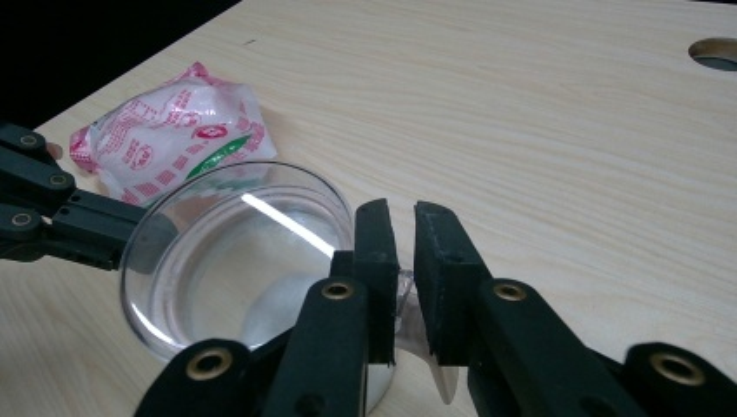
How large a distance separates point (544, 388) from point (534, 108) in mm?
289

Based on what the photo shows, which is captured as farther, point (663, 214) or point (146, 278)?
point (663, 214)

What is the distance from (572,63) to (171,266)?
13.60 inches

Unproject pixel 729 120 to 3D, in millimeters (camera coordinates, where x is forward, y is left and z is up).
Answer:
(257, -247, 60)

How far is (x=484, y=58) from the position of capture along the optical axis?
349mm

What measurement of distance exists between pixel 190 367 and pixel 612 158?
28.1 cm

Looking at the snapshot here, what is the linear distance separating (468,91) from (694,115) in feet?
0.524

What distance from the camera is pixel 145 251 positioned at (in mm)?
123

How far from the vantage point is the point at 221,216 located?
0.142 meters

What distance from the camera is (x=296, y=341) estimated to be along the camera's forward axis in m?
0.057

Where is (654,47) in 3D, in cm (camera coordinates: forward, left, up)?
(32.0, -24.4, 13.7)

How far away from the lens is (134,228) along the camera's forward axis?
12.9 centimetres

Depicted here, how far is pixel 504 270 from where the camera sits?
21.6 centimetres

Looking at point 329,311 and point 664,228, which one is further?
point 664,228

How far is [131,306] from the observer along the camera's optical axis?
106 millimetres

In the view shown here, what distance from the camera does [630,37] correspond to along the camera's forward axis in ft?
1.098

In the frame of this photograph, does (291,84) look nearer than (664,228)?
No
